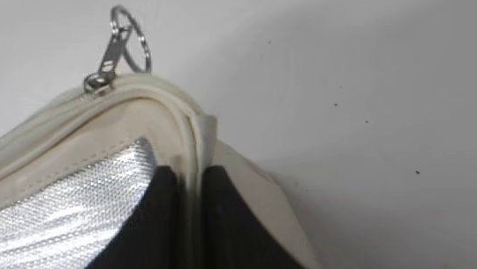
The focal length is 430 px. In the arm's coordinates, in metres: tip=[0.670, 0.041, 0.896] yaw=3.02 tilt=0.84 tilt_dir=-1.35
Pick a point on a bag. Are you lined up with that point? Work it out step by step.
Bag: at (97, 182)
Where the gripper would land if it went straight down: (273, 238)
Gap right in the picture ≈ -0.023 m
Gap up in the picture ≈ 0.006 m
Picture right, in the arm's axes = (cos(yaw), sin(yaw)) = (cos(3.02), sin(3.02)) = (-0.993, 0.121)
Picture up, in the arm's axes = (-sin(yaw), cos(yaw)) = (-0.121, -0.993)
Move = gap right × picture right + gap up × picture up = -0.023 × (-0.993, 0.121) + 0.006 × (-0.121, -0.993) = (0.022, -0.009) m
Target = tip + move = (0.670, 0.041) + (0.022, -0.009) = (0.692, 0.032) m
Length of the move = √(0.022² + (-0.009)²) = 0.024 m
Lined up (within 0.02 m)? 0.024 ≥ 0.02, so no
